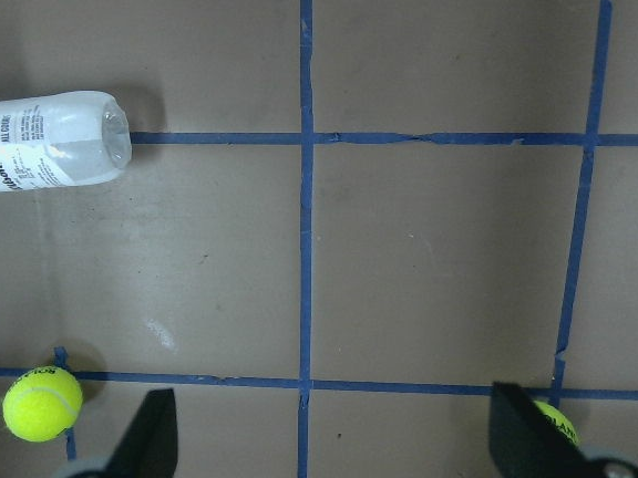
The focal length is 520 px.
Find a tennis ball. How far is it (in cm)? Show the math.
Position in the image: (41, 405)
Edges: (23, 375), (61, 432)
Size in the image = √((61 − 23)² + (432 − 375)²) = 69 px
True size ≈ 6.2 cm
Depth = focal length × true size ÷ size in the image = 520 × 6.2 ÷ 69 = 46.7 cm
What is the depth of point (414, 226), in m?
0.46
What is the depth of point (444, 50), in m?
0.42
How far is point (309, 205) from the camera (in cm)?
46.0
